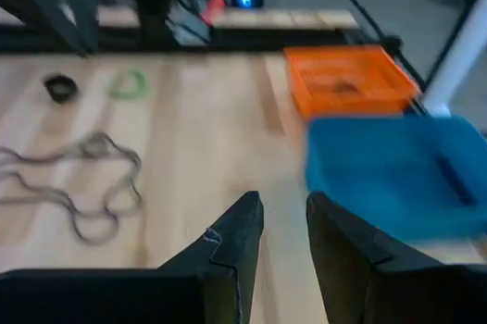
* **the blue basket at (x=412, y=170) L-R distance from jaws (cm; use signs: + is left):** -17.1
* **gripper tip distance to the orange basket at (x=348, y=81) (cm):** 40.3
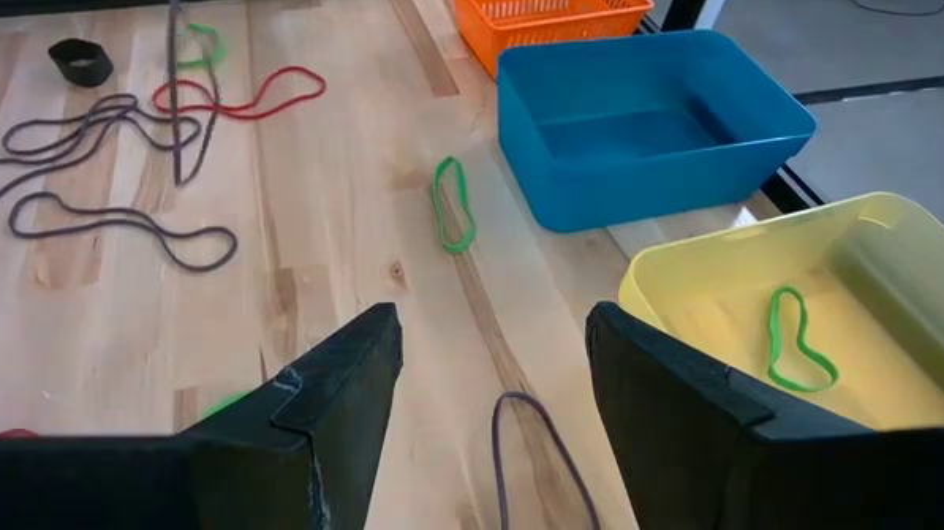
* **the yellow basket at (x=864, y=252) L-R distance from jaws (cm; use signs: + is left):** -23.7
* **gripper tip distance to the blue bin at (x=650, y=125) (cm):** 35.8
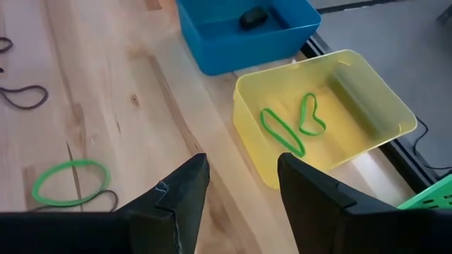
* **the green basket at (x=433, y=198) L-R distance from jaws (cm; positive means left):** -20.5
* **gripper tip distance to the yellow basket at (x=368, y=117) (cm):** 27.2
